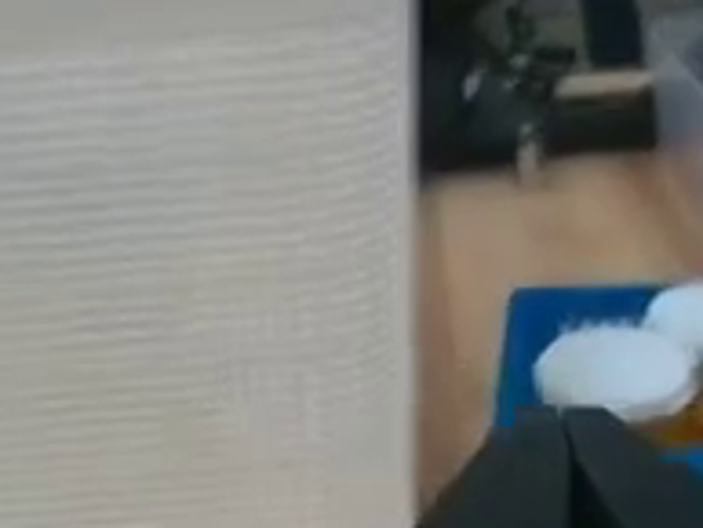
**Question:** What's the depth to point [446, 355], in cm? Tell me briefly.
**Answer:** Around 48.1 cm.

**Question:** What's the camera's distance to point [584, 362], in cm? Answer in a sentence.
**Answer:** It's roughly 33.7 cm from the lens.

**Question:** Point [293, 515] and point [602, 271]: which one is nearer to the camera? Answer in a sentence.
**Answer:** That would be point [293, 515].

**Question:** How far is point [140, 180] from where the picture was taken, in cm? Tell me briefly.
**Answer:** Close to 23.3 cm.

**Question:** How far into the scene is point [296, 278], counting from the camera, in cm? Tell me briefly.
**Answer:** Close to 24.1 cm.

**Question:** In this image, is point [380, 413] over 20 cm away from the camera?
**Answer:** Yes.

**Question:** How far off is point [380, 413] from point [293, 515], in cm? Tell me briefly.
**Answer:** Best guess: 3.2 cm.

